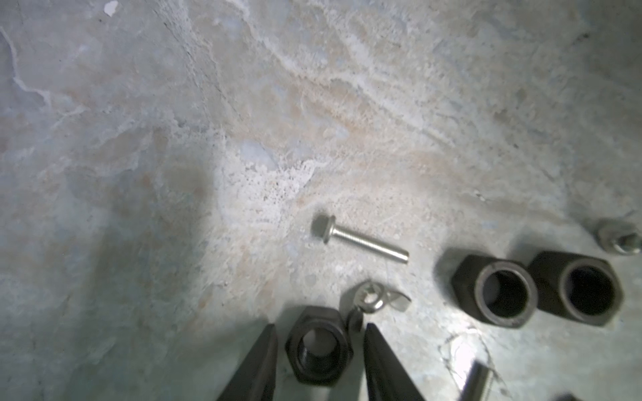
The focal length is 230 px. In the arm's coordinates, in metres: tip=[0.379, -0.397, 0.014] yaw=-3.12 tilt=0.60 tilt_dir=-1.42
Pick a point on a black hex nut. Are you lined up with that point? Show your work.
Black hex nut: at (318, 347)
Spot straight below the gripper: (318, 329)
Gap right in the picture ≈ 0.001 m
Gap up in the picture ≈ -0.006 m
Picture right, in the arm's axes = (cos(yaw), sin(yaw)) = (cos(-3.12), sin(-3.12)) = (-1.000, -0.022)
Picture up, in the arm's axes = (-sin(yaw), cos(yaw)) = (0.022, -1.000)
Move = gap right * picture right + gap up * picture up = 0.001 * (-1.000, -0.022) + (-0.006) * (0.022, -1.000) = (-0.001, 0.006) m
Target = tip + move = (0.379, -0.397) + (-0.001, 0.006) = (0.378, -0.391) m
Distance to move = sqrt((-0.001)^2 + 0.006^2) = 0.006 m
Lined up (within 0.02 m)? 0.006 < 0.02, so yes
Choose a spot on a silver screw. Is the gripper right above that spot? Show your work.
Silver screw: at (361, 239)
Spot straight below the gripper: (318, 329)
Gap right in the picture ≈ 0.019 m
Gap up in the picture ≈ 0.036 m
Picture right, in the arm's axes = (cos(yaw), sin(yaw)) = (cos(-3.12), sin(-3.12)) = (-1.000, -0.022)
Picture up, in the arm's axes = (-sin(yaw), cos(yaw)) = (0.022, -1.000)
Move = gap right * picture right + gap up * picture up = 0.019 * (-1.000, -0.022) + 0.036 * (0.022, -1.000) = (-0.018, -0.036) m
Target = tip + move = (0.379, -0.397) + (-0.018, -0.036) = (0.361, -0.433) m
Distance to move = sqrt((-0.018)^2 + (-0.036)^2) = 0.040 m
Lined up (within 0.02 m)? 0.040 >= 0.02, so no
